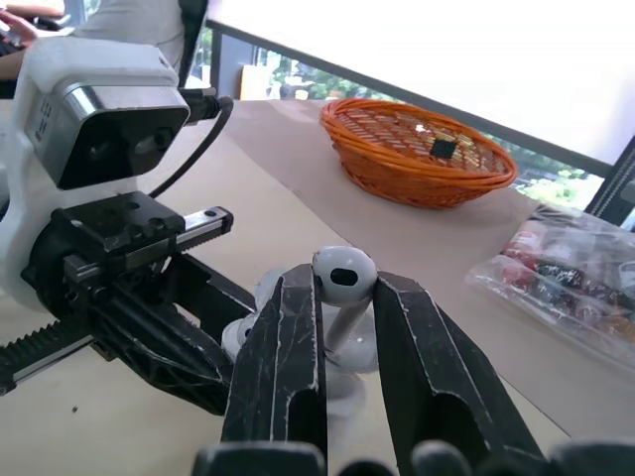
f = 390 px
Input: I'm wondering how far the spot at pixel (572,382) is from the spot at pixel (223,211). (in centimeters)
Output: Approx. 30.3 cm
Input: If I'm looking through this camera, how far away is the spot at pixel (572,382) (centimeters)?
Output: Approx. 30.6 cm
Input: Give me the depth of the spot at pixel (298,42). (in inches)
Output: Approx. 41.6 in
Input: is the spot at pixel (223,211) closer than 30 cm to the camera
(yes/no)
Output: Yes
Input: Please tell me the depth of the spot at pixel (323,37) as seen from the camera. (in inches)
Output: Approx. 39.5 in
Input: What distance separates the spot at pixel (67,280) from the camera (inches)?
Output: Approx. 5.3 in
